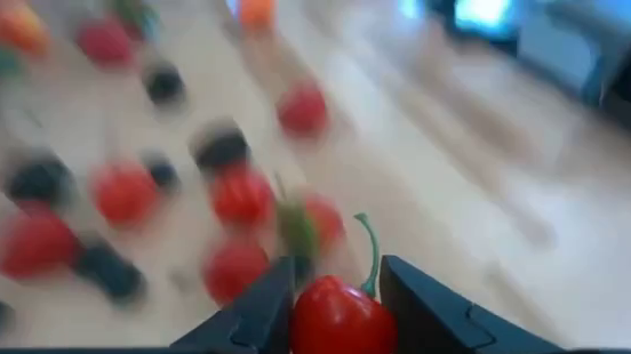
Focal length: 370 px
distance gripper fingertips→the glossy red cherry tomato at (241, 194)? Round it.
~2 in
